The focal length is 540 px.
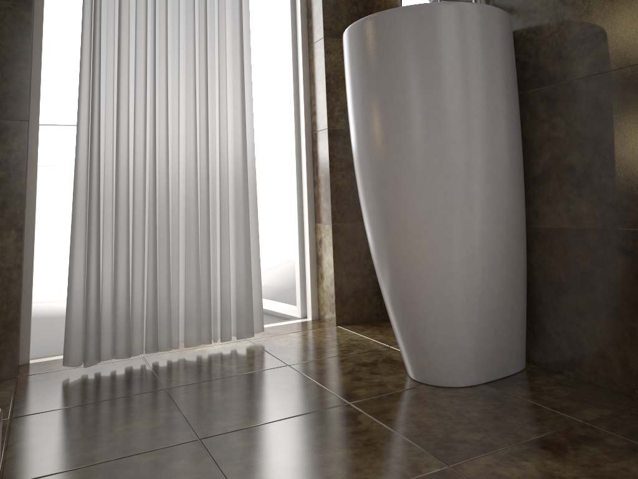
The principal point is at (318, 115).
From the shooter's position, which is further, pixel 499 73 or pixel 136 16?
pixel 136 16

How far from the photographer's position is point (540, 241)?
140 cm

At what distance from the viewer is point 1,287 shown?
150cm

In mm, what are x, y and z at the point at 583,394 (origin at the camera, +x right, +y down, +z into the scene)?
(584, 616, 1189)

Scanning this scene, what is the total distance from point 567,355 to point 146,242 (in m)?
1.21

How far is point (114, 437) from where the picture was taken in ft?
3.50

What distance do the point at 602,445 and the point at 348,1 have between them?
5.42 ft

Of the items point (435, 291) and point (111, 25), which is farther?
point (111, 25)

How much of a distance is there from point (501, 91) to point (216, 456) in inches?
38.2

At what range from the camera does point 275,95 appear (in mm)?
2364

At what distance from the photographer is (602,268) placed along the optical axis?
1.24 metres

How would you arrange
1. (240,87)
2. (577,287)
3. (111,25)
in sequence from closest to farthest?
1. (577,287)
2. (111,25)
3. (240,87)

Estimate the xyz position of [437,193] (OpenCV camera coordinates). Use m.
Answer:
(0.27, 0.18, 1.24)

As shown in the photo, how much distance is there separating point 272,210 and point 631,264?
4.75 feet

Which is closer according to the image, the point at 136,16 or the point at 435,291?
the point at 435,291

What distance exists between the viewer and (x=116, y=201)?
1610 mm

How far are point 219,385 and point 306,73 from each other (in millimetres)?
1213

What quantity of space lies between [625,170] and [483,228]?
334 millimetres

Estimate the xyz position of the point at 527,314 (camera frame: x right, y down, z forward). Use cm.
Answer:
(55, 53, 142)

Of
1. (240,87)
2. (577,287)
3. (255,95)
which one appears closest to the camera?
(577,287)

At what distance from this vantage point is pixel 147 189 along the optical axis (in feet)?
5.56

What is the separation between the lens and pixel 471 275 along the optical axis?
4.06 feet

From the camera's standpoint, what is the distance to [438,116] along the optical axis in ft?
4.08
